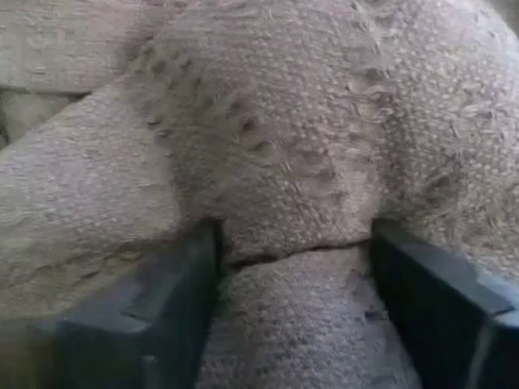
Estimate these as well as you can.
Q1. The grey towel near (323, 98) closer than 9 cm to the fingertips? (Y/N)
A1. Y

